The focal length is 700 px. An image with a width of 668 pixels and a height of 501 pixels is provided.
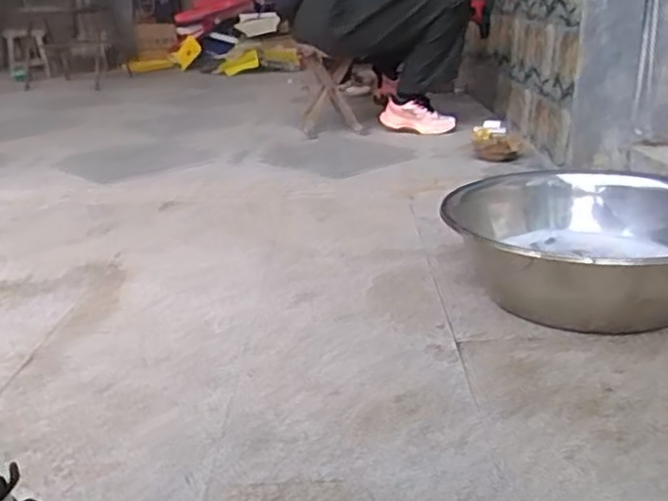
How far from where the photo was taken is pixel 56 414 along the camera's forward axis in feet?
2.761

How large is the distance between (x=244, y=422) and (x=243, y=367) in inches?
5.36

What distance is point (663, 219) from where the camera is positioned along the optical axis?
1.134 metres

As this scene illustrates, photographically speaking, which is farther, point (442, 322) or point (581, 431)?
point (442, 322)

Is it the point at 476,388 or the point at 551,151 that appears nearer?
the point at 476,388

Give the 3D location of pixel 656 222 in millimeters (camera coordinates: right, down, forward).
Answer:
(542, -47, 1149)

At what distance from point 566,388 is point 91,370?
617 millimetres

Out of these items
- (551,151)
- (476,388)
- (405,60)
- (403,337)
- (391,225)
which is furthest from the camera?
(405,60)

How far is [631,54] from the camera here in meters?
1.567

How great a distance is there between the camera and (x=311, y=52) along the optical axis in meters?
2.197

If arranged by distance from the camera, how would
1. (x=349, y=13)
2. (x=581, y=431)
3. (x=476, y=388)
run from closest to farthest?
1. (x=581, y=431)
2. (x=476, y=388)
3. (x=349, y=13)

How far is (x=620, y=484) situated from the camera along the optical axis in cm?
65.8

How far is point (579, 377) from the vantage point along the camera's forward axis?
0.837 meters

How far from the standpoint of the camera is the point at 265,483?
0.694 m

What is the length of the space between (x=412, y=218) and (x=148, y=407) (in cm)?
78.0

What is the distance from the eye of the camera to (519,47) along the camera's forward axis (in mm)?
2048

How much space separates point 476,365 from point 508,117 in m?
1.484

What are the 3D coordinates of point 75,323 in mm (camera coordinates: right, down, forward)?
(-394, 112, 1087)

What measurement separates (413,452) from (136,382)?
1.234 ft

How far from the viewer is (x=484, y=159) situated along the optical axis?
1.836m

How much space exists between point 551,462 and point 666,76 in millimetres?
1117

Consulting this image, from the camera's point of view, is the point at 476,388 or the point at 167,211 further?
the point at 167,211

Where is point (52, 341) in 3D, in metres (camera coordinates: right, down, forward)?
(-0.408, 0.132, 1.032)
